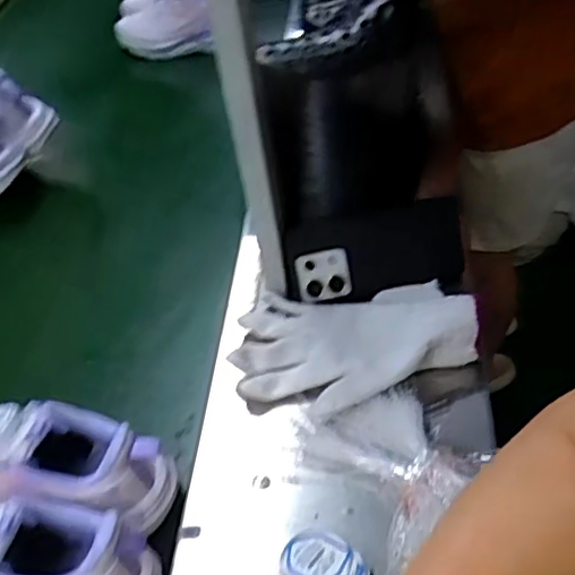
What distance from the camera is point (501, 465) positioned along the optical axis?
33.7cm

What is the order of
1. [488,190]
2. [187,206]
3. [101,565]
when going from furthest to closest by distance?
[488,190]
[187,206]
[101,565]

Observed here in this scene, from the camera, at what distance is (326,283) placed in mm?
614

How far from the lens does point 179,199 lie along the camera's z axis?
82.8cm

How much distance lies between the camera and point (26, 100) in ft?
2.721

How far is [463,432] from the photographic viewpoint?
58.3 cm

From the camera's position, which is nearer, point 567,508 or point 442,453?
point 567,508

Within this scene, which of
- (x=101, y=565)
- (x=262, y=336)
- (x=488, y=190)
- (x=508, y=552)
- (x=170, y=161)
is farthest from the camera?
(x=488, y=190)

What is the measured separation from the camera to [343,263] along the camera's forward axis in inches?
23.99

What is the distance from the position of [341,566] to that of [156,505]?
0.150m

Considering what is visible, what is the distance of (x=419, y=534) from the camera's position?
0.426 m

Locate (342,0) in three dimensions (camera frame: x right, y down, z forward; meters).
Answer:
(0.078, -0.388, 0.939)

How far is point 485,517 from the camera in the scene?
320 mm

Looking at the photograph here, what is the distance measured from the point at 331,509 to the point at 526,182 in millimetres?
726

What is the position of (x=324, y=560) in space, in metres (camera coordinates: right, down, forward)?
(0.025, 0.186, 0.432)

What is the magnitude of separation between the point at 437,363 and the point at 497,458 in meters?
0.193

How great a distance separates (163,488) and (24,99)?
0.541 m

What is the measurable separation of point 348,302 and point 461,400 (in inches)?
5.28

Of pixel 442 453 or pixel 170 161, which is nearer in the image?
pixel 442 453

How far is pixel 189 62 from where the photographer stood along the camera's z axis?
111.5 centimetres

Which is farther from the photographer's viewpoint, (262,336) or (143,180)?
(143,180)

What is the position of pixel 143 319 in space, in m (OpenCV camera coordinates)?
(-0.146, 0.035, 0.692)

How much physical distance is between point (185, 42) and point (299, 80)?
589 mm
